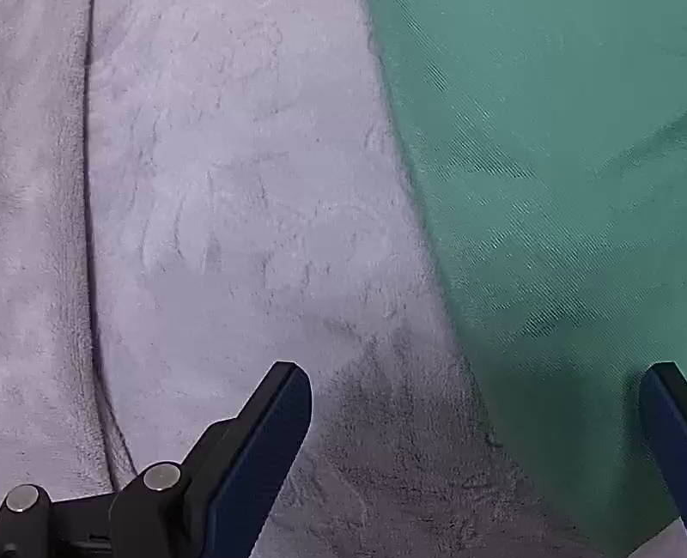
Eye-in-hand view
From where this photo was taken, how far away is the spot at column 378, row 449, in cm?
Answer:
The range from the camera to the spot at column 378, row 449 is 17.4 cm.
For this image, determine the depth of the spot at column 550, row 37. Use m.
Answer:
In camera coordinates, the spot at column 550, row 37 has a depth of 0.122 m.
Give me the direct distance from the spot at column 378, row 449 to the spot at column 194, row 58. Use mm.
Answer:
distance from the spot at column 378, row 449 to the spot at column 194, row 58 is roughly 161 mm
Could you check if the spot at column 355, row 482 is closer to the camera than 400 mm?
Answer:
Yes
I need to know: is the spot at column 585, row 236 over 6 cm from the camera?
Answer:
Yes
